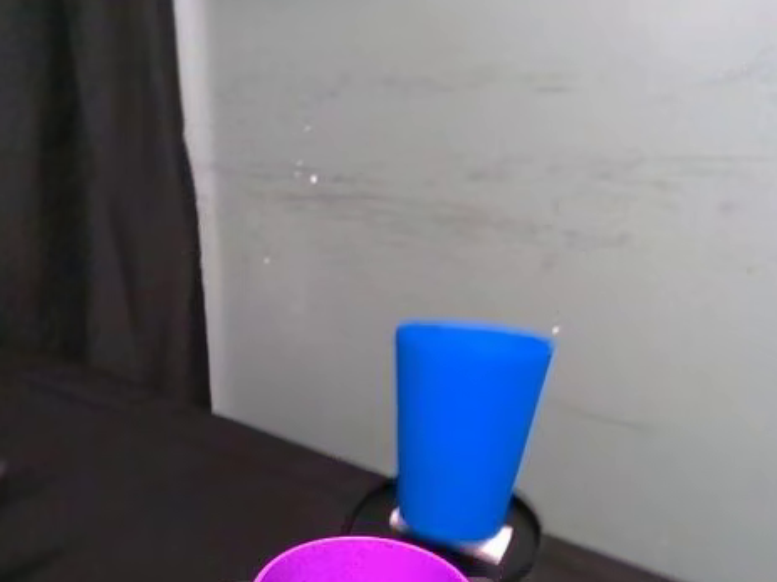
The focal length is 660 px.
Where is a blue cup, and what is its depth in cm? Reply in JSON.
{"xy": [470, 378], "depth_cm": 24.1}
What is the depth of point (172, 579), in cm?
41.0
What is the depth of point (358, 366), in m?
0.89
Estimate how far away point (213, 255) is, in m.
0.98
